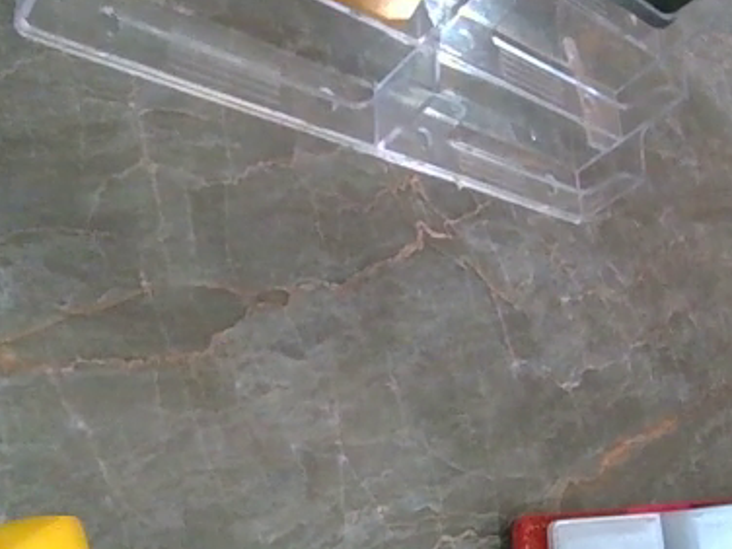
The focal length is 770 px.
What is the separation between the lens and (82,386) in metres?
0.166

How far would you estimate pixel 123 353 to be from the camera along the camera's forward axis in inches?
6.79

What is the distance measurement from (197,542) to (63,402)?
4.1cm

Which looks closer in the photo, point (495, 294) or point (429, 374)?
point (429, 374)

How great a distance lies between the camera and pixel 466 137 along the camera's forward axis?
0.261 metres

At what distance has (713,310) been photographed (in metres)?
0.331

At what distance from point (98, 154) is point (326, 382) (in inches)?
3.04

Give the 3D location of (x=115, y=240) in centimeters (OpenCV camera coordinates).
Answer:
(-5.6, -0.8, 17.8)

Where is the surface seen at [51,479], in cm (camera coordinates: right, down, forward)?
(-6.1, 4.0, 15.7)

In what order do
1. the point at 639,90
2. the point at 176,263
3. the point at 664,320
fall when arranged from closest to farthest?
the point at 176,263 → the point at 664,320 → the point at 639,90

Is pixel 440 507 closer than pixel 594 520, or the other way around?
pixel 440 507

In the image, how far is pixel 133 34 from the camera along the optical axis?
0.641 ft

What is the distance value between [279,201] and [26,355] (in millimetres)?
74

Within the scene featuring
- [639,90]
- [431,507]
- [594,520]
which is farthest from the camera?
[639,90]

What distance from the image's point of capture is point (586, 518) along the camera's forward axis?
232 mm

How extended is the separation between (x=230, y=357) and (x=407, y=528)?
0.217 feet

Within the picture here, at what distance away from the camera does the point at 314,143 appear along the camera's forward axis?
0.722 feet

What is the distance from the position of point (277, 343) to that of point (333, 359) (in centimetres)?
1.7

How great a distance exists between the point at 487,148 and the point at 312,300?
0.097m

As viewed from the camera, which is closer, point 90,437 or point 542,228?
point 90,437

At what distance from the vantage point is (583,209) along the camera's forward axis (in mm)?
291

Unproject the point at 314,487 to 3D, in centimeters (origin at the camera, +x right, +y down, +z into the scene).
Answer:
(-1.2, 5.2, 19.0)

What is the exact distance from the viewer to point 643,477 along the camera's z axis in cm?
26.8
